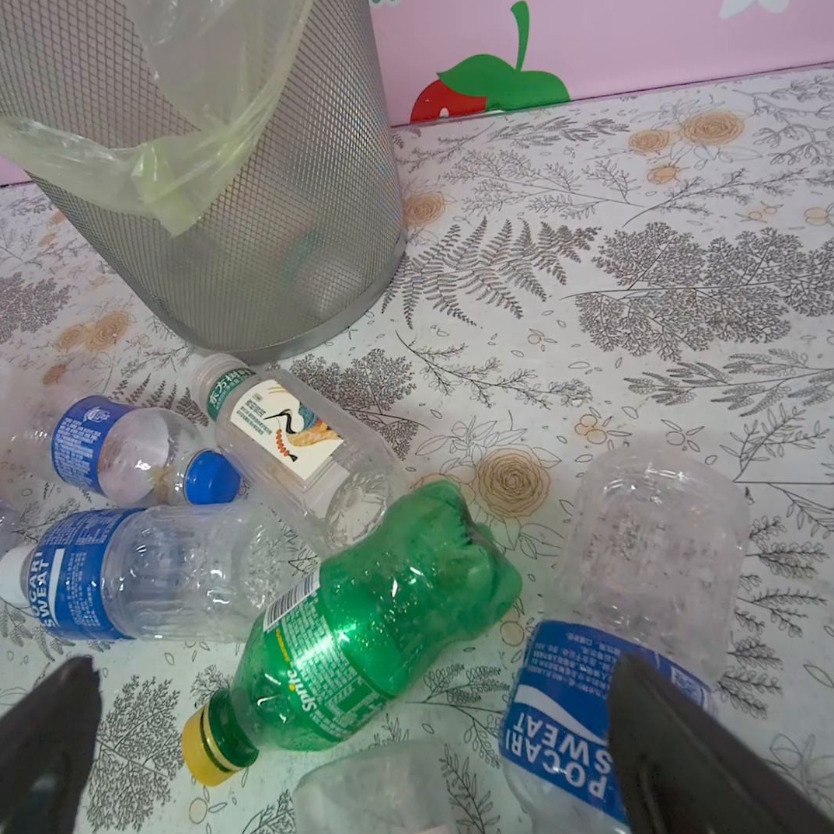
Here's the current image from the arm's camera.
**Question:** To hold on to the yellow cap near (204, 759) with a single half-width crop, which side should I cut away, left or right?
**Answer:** Right.

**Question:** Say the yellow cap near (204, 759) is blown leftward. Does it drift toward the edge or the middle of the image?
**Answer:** The edge.

